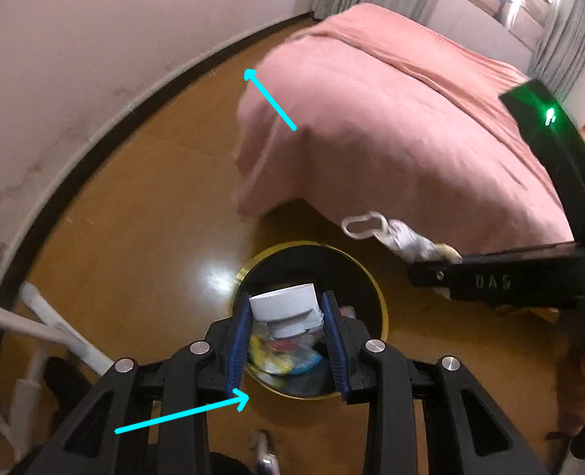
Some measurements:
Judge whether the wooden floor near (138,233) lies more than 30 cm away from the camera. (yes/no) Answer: yes
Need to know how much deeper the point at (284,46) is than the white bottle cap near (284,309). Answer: 30.2 cm
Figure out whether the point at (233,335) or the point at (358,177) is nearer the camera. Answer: the point at (233,335)
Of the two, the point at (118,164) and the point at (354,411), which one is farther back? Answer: the point at (118,164)
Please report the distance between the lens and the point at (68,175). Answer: 53.5 cm
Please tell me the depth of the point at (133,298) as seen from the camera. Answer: 51.8 cm
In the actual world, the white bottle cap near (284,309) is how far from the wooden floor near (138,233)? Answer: 63.8 cm
